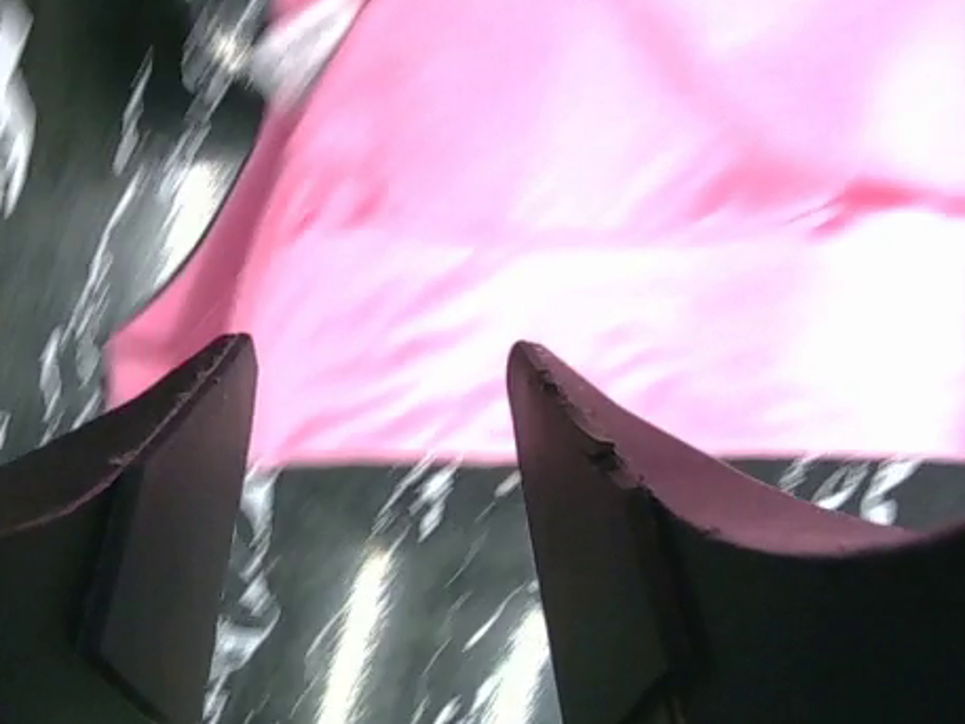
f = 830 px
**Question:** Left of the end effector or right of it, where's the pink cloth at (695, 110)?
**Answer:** Right.

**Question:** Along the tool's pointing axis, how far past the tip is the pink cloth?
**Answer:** 5.3 inches.

